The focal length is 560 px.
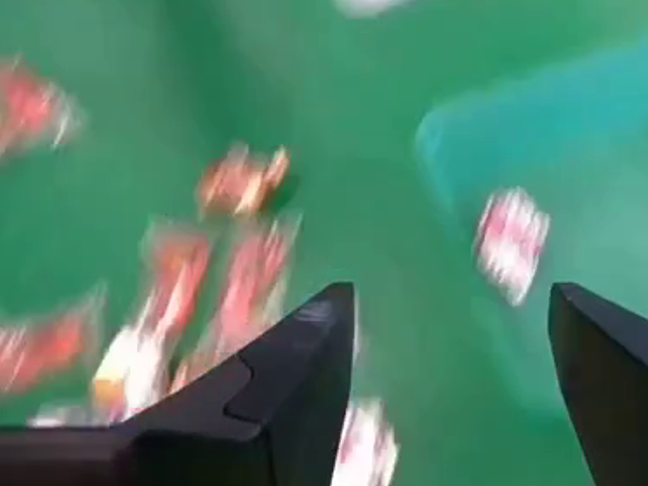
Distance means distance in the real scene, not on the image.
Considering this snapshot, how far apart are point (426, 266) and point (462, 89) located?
101mm

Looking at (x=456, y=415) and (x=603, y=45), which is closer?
(x=456, y=415)

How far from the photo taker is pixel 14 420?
0.292m

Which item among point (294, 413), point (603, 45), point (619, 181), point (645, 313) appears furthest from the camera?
point (603, 45)

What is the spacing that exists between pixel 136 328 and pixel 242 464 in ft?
0.826

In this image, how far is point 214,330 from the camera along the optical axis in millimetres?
282

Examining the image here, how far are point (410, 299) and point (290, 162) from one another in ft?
0.321

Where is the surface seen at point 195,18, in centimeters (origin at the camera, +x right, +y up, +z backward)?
(-7.6, 13.6, -35.1)

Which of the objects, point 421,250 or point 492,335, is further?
point 421,250

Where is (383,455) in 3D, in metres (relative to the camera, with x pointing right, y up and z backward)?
(0.026, -0.091, -0.244)

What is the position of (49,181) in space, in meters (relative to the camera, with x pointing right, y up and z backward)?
(-0.147, 0.034, -0.334)

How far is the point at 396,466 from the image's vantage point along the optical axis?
9.63 inches

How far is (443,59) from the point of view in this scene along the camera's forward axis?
0.304m

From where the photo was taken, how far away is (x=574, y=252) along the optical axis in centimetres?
25.2

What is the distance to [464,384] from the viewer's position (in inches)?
9.79

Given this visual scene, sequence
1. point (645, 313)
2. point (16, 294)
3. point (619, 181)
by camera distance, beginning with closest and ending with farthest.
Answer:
point (645, 313) < point (619, 181) < point (16, 294)

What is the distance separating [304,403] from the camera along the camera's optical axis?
72 mm

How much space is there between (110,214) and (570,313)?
0.900 feet

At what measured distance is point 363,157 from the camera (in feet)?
0.971

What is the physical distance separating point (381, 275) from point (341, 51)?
13.4 cm

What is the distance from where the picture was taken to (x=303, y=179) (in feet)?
0.982

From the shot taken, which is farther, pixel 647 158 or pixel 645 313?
pixel 647 158

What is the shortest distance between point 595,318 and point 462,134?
18.5 centimetres
